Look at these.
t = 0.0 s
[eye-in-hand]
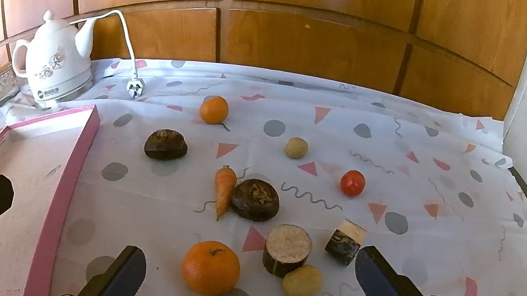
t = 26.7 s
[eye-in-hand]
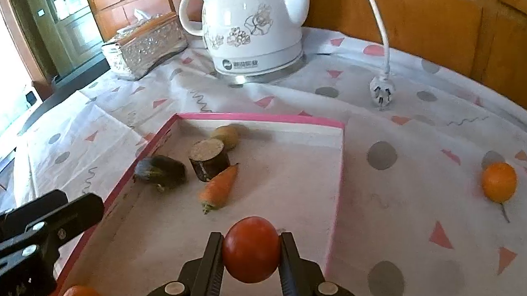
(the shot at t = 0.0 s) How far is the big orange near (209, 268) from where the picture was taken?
The estimated depth of the big orange near (209, 268) from the camera is 151 mm.
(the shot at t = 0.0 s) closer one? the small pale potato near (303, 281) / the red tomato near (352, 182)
Of the red tomato near (352, 182) and the small pale potato near (303, 281), the one nearer the lens is the small pale potato.
